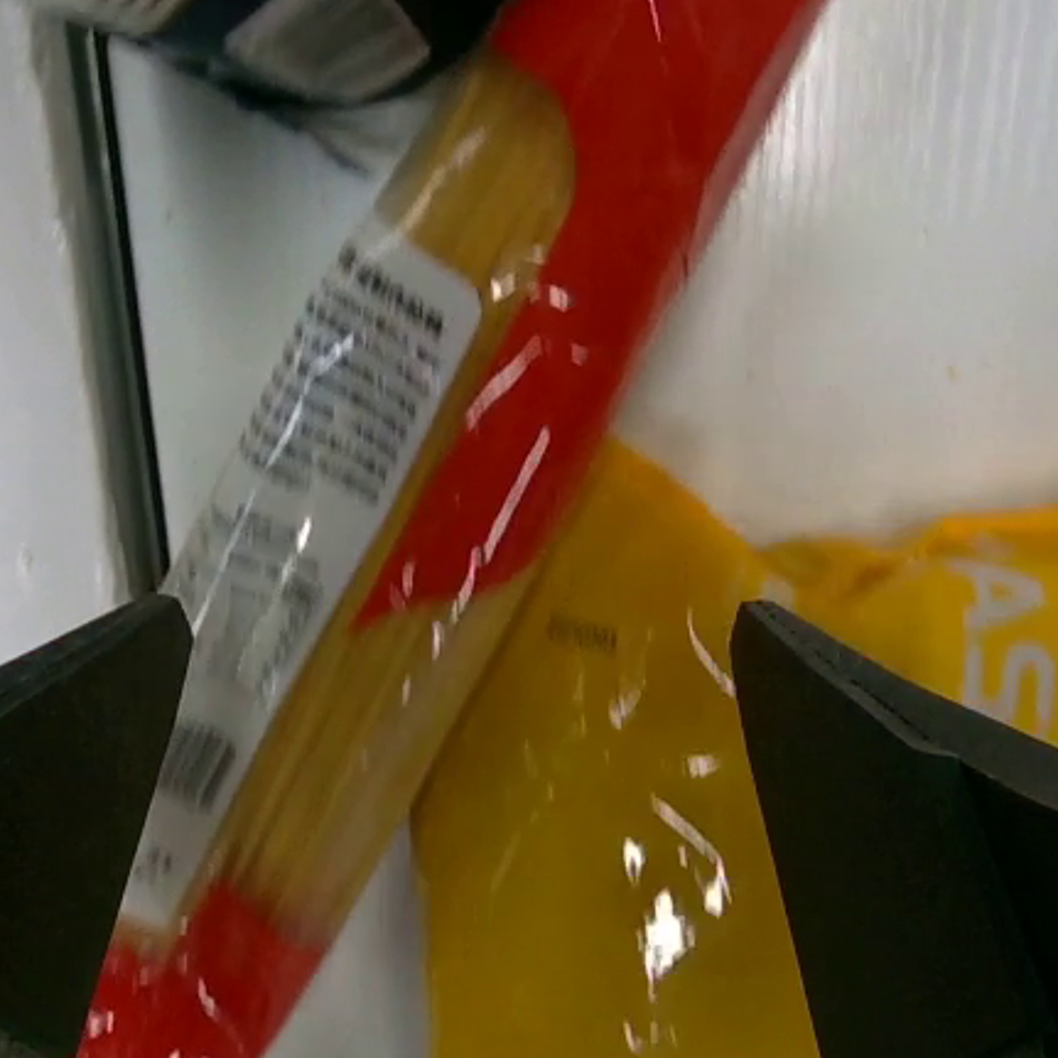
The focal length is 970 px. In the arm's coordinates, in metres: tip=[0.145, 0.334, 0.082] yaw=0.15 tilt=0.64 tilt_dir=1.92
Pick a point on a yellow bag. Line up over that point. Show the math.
Yellow bag: at (610, 951)
Spot straight below the gripper: (474, 583)
Offset right in the image: about 0.024 m
Offset up in the image: about -0.081 m
Image right, in the arm's axes = (cos(yaw), sin(yaw)) = (cos(0.15), sin(0.15)) = (0.989, 0.149)
Image up, in the arm's axes = (-sin(yaw), cos(yaw)) = (-0.149, 0.989)
Move = offset right * image right + offset up * image up = 0.024 * (0.989, 0.149) + (-0.081) * (-0.149, 0.989) = (0.036, -0.077) m
Goal = tip + move = (0.145, 0.334) + (0.036, -0.077) = (0.181, 0.257) m
Distance to move = sqrt(0.036^2 + (-0.077)^2) = 0.085 m
Lined up to begin with (within 0.02 m)? 0.085 >= 0.02, so no
